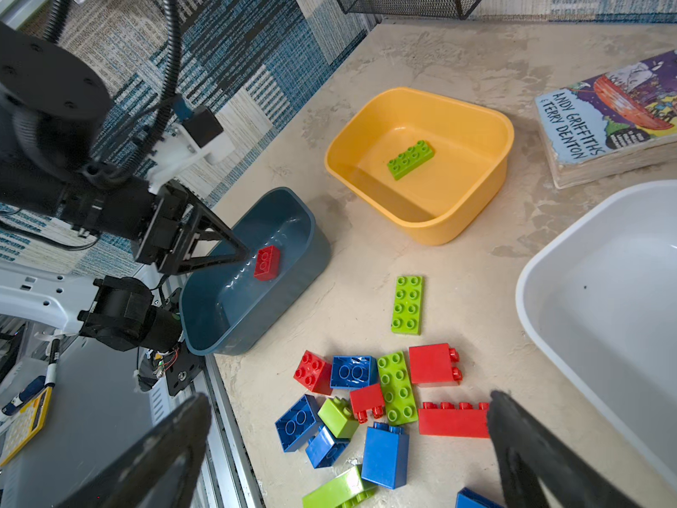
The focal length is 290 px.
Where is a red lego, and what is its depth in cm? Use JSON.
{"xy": [431, 360], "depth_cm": 27.8}
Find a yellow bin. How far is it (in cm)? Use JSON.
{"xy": [437, 198], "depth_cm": 39.5}
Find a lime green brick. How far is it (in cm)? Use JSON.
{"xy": [394, 379], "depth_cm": 29.6}
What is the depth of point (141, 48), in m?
0.55
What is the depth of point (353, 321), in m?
0.37
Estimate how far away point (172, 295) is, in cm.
58.0
